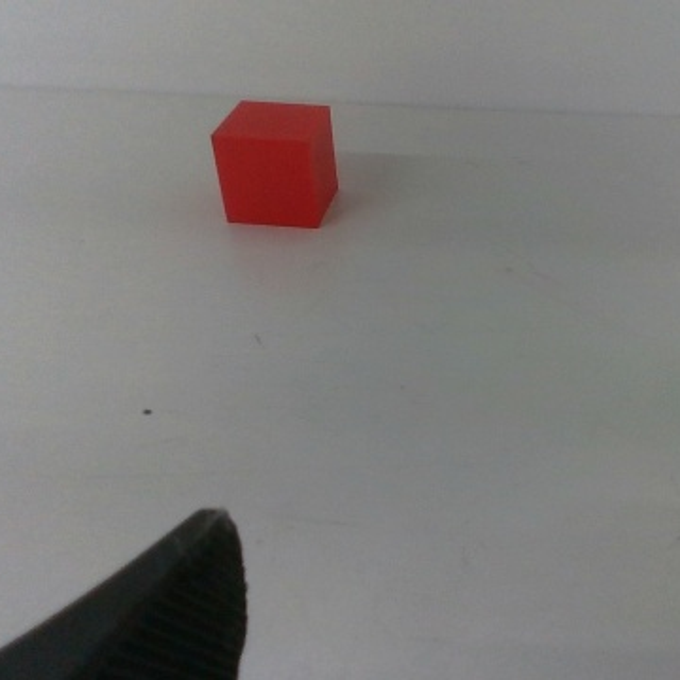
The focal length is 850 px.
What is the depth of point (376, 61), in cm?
61.1
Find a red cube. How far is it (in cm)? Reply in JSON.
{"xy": [274, 163], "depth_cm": 45.6}
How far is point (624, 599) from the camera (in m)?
0.273
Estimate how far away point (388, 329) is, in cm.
39.7
